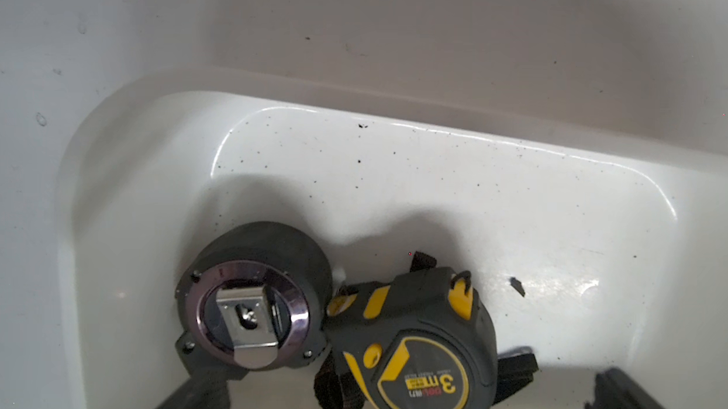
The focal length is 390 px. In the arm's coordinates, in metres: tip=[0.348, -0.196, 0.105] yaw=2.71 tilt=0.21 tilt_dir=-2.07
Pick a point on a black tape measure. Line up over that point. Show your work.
Black tape measure: at (410, 331)
Going straight down, the gripper lands at: (407, 228)
Offset right in the image ≈ 0.001 m
Offset up in the image ≈ -0.021 m
Image right, in the arm's axes = (cos(yaw), sin(yaw)) = (cos(2.71), sin(2.71)) = (-0.908, 0.418)
Image up, in the arm's axes = (-sin(yaw), cos(yaw)) = (-0.418, -0.908)
Move = offset right × image right + offset up × image up = 0.001 × (-0.908, 0.418) + (-0.021) × (-0.418, -0.908) = (0.008, 0.019) m
Goal = tip + move = (0.348, -0.196) + (0.008, 0.019) = (0.356, -0.177) m
Length of the move = √(0.008² + 0.019²) = 0.021 m
Lined up already (within 0.02 m)? 0.021 ≥ 0.02, so no
